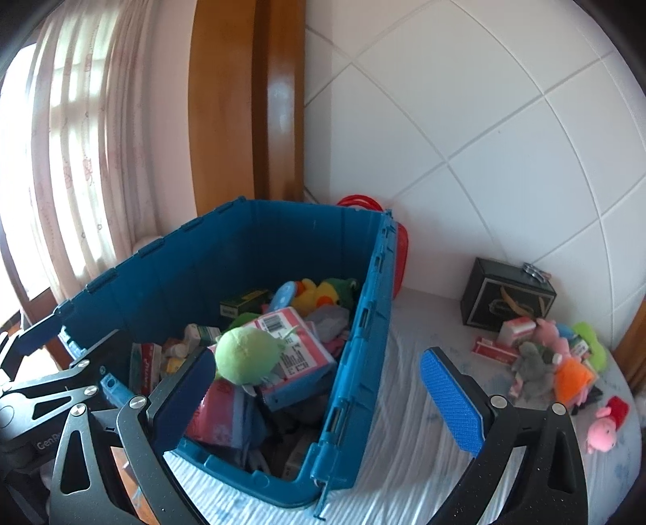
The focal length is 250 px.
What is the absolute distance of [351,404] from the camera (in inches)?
5.98

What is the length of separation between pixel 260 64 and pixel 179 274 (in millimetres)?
627

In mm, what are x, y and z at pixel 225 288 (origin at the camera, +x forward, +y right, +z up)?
(583, -227, -32)

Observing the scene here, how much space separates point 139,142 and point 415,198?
1.340 m

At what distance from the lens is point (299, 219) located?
61.5 cm

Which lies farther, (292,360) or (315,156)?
(315,156)

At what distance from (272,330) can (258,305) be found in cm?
34.6

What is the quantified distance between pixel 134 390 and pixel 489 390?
70.5 centimetres

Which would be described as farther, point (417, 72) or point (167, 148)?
point (167, 148)

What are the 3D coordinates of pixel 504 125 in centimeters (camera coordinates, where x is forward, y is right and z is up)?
(44.2, 50.8, 40.6)

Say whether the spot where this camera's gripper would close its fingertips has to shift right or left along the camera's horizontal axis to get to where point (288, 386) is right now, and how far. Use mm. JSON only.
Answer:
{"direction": "left", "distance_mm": 31}

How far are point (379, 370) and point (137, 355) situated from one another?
1.198 ft

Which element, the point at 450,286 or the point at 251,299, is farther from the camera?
the point at 450,286

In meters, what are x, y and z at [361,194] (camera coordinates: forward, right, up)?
(0.677, 0.123, 0.228)

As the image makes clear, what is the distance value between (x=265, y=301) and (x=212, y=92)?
2.262ft

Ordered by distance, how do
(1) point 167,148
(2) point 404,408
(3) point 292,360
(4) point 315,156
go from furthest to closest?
(1) point 167,148, (4) point 315,156, (2) point 404,408, (3) point 292,360

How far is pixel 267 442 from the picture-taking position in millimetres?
280

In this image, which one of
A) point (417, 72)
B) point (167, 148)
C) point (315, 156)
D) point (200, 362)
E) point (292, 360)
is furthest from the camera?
point (167, 148)

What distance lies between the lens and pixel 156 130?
966 millimetres

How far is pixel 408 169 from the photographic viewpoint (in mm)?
634

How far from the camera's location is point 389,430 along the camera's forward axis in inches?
15.37

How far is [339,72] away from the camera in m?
0.559

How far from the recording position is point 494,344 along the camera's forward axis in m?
0.507

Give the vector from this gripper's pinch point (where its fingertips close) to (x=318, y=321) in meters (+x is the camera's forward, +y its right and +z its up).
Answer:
(0.315, 0.000, -0.047)

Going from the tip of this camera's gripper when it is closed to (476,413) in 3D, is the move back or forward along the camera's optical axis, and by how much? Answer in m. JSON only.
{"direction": "back", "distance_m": 0.068}

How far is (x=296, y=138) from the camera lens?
63.6cm

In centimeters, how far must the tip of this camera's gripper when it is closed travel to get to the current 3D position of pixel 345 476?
8.7
